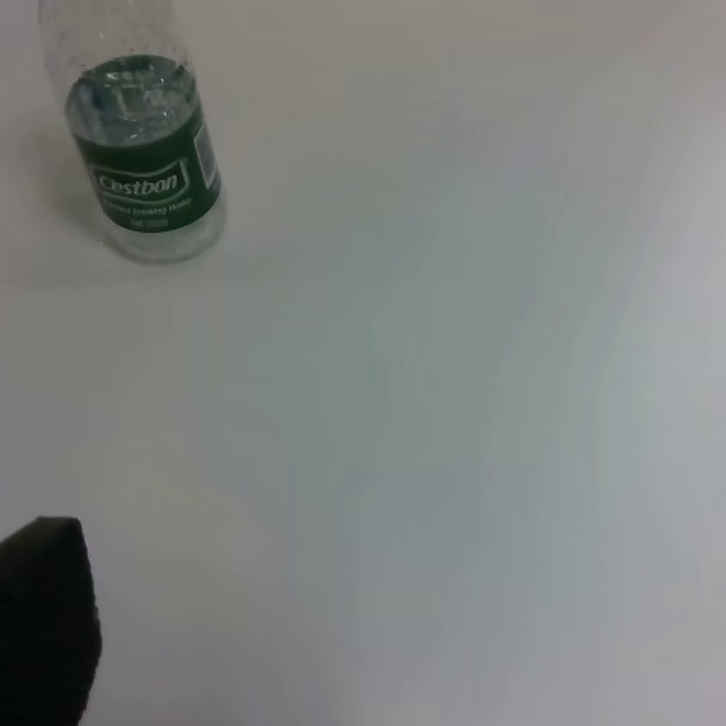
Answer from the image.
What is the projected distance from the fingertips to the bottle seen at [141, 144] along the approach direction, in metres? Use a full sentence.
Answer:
The axial distance from the jaws to the bottle seen at [141, 144] is 0.289 metres.
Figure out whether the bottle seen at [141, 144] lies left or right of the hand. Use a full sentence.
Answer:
For alignment with the bottle seen at [141, 144], the direction of travel is left.
